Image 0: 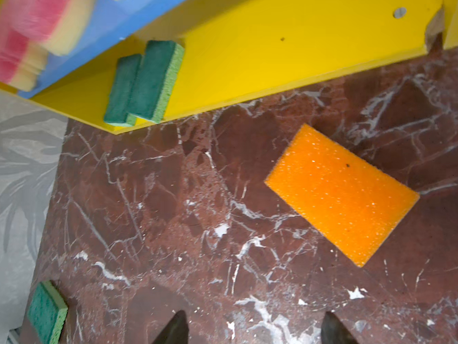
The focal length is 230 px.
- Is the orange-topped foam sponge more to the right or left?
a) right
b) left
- a
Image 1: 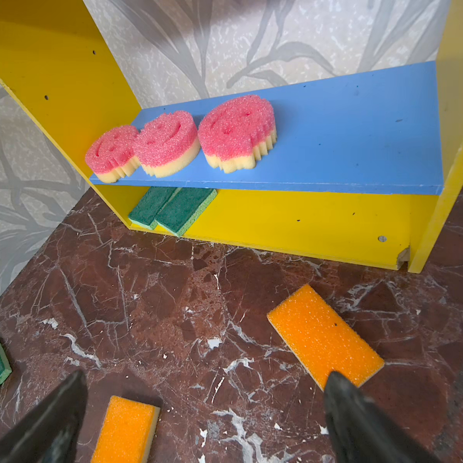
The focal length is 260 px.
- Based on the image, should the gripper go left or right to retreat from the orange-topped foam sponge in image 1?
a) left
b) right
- a
